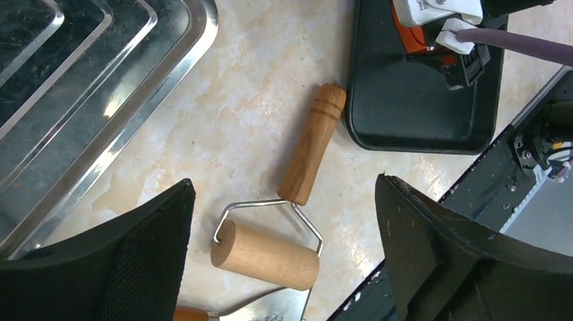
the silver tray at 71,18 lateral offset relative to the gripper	left: 16 cm
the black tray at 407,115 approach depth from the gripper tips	21 cm
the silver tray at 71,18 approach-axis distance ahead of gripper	15 cm
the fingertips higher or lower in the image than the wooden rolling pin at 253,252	higher
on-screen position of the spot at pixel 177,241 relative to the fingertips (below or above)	below
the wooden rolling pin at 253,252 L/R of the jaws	left
